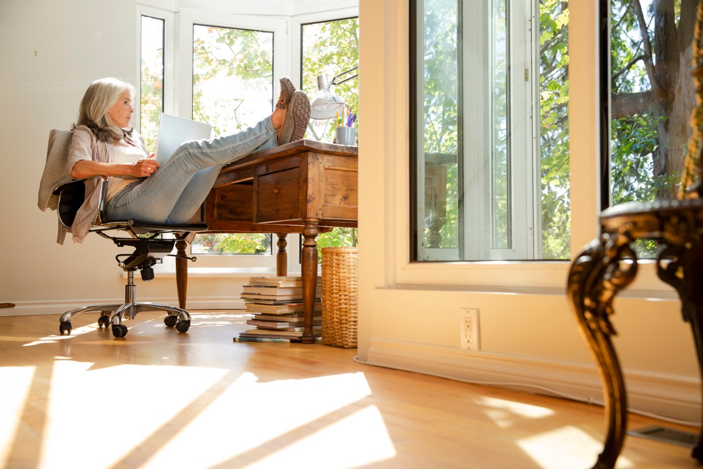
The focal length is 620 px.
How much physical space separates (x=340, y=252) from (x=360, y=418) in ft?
3.84

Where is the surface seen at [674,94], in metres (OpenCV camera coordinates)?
(0.78, -0.34, 1.50)

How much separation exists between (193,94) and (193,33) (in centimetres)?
44

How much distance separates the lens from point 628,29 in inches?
59.1

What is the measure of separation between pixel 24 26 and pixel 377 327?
327 centimetres

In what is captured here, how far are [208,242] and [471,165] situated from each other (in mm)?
2845

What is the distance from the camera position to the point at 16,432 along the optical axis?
1169 mm

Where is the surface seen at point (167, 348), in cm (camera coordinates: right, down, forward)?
(-68, 42, 230)

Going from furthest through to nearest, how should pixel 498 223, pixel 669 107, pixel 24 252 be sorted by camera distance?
pixel 24 252 → pixel 498 223 → pixel 669 107

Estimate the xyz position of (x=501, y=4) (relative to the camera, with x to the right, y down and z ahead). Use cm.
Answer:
(47, -73, 197)

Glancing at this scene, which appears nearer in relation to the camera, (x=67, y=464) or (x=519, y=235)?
(x=67, y=464)

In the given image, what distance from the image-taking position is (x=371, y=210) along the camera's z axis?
6.63 ft

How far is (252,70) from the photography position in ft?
14.9

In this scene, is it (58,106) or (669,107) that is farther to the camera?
(58,106)

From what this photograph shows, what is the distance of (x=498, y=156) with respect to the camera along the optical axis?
1.94m

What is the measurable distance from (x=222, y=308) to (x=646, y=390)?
3396mm

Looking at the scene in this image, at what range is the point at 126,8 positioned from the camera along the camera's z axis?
419 cm

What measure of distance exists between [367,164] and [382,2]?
20.6 inches

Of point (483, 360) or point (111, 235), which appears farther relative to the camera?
point (111, 235)

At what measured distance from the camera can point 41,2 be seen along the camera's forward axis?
394 centimetres

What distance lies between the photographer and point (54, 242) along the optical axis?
393cm

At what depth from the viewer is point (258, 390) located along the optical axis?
5.05ft

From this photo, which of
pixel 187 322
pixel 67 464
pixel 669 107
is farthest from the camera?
pixel 187 322
